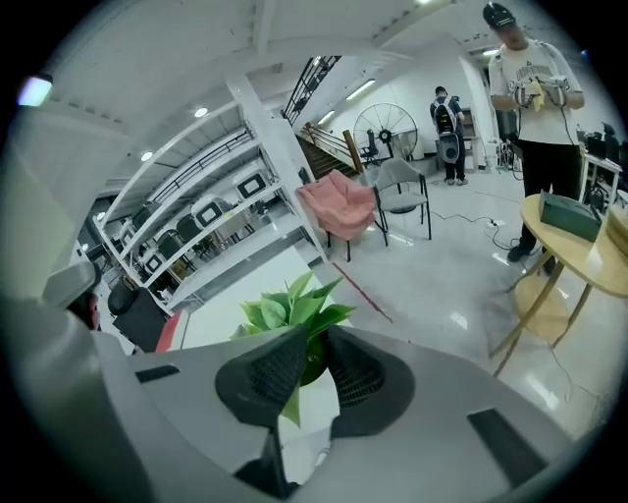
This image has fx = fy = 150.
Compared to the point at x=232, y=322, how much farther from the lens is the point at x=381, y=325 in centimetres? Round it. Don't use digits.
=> fifty-two centimetres
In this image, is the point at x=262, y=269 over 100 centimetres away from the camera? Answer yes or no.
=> no
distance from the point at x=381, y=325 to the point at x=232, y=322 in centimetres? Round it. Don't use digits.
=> ninety-six centimetres
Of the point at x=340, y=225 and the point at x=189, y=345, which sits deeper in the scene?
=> the point at x=340, y=225
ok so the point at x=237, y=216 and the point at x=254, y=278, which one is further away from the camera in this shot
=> the point at x=237, y=216
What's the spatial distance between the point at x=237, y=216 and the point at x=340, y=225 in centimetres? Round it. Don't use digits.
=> two hundred twenty-five centimetres
